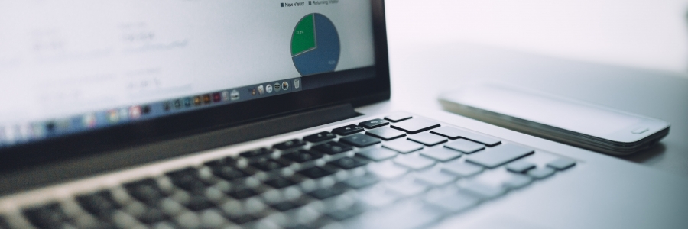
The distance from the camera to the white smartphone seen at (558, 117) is 34 cm.
